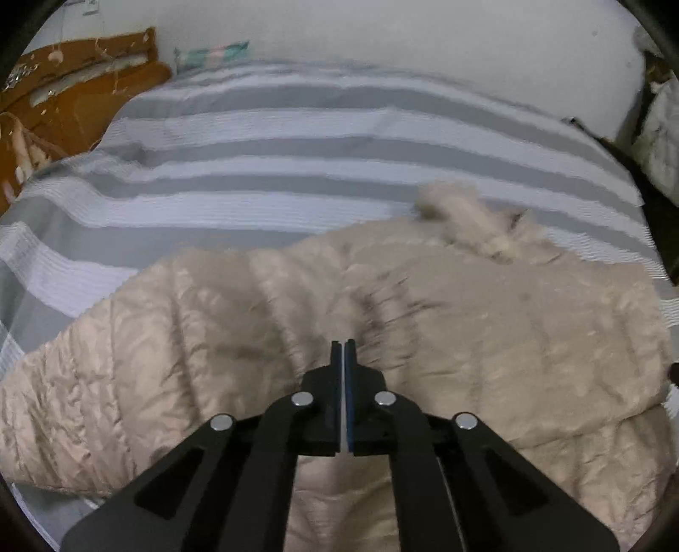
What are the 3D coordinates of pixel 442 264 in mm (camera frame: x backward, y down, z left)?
(-214, -13, -88)

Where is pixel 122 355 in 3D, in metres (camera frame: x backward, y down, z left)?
(-0.124, 0.051, 0.146)

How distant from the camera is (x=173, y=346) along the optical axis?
128mm

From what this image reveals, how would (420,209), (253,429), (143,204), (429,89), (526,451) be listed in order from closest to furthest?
(253,429) < (526,451) < (420,209) < (143,204) < (429,89)

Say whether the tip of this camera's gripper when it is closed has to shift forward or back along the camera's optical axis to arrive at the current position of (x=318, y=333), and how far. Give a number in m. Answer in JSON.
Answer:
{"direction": "forward", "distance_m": 0.035}

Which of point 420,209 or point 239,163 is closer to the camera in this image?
point 420,209

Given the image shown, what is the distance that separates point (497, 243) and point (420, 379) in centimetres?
17.1

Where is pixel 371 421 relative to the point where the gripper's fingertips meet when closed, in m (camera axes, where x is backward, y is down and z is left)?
(0.059, 0.009, -0.010)

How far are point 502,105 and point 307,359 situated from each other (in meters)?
0.928

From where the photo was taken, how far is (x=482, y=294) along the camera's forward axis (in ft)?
0.625

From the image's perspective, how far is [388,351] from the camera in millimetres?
157

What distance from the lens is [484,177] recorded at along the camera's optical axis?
495 mm

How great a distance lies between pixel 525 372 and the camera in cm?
13.9

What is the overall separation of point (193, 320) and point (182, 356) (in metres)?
0.026

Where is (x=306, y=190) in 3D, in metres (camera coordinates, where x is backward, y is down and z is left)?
(-0.393, -0.139, 0.054)

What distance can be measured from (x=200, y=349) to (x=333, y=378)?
0.087 metres

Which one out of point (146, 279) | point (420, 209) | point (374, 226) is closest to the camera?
point (146, 279)

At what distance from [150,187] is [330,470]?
0.566 metres

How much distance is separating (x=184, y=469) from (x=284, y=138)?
0.618 meters

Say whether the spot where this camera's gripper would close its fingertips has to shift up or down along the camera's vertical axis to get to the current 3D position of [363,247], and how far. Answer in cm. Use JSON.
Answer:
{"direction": "up", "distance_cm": 6.2}

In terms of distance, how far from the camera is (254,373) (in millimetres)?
132

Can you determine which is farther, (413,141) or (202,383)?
(413,141)

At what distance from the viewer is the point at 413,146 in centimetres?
52.5

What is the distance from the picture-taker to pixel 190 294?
155mm

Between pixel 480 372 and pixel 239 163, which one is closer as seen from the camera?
pixel 480 372

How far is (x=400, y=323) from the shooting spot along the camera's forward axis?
0.171 metres

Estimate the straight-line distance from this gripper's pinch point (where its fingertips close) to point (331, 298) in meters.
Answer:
0.059
